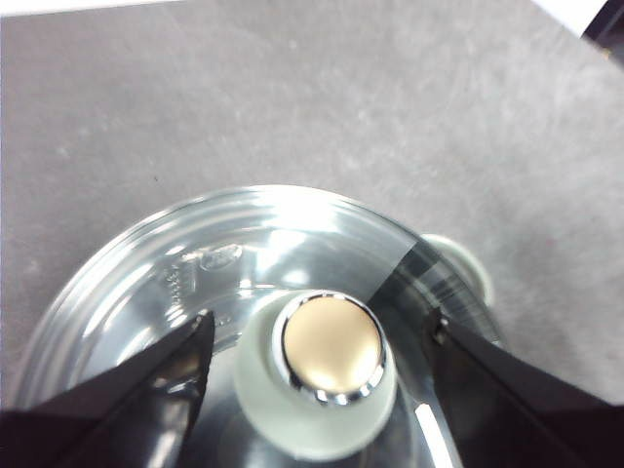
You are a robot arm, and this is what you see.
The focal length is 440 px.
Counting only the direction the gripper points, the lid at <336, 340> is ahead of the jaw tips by 3.0cm.
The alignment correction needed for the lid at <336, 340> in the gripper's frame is 0.7cm right and 2.6cm down.
